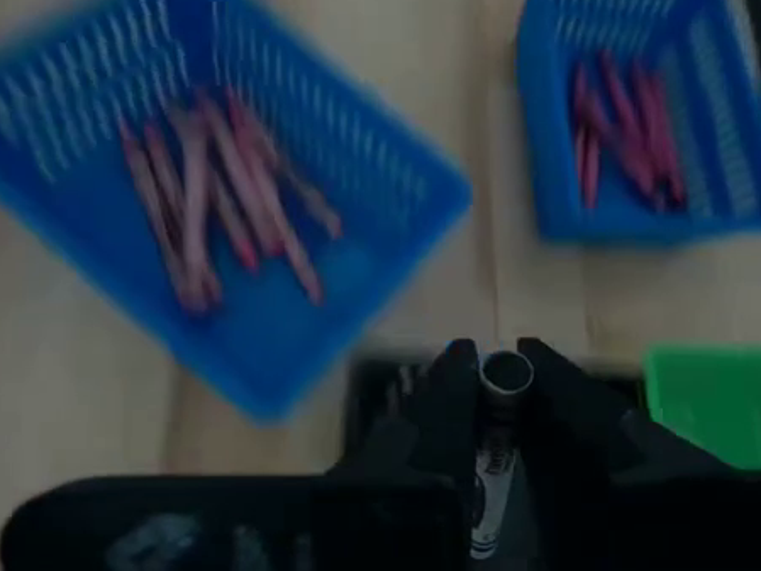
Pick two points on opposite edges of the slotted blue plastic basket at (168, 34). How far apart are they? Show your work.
Physical size ≈ 15.0 cm
Edge pixels: (45, 27), (373, 312)
Size in pixels = √((373 − 45)² + (312 − 27)²) = 435 px
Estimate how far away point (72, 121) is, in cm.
21.6
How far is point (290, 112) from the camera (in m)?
0.240
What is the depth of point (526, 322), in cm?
26.4
